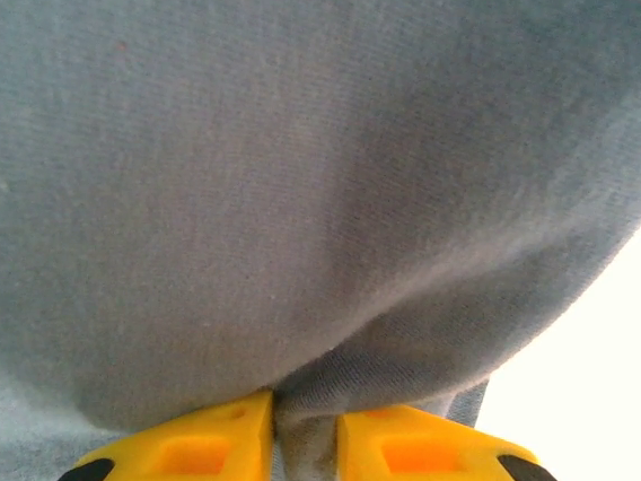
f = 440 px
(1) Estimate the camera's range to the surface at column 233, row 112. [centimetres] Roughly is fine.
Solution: ~6 cm
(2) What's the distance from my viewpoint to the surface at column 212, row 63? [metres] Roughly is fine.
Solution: ~0.06 m
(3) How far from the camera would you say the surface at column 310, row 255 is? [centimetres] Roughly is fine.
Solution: ~7 cm
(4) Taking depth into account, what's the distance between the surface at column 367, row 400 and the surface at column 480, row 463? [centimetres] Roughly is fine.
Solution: ~2 cm
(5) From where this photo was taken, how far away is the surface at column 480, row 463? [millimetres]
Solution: ~62 mm
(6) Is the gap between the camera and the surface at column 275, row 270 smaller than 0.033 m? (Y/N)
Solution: N
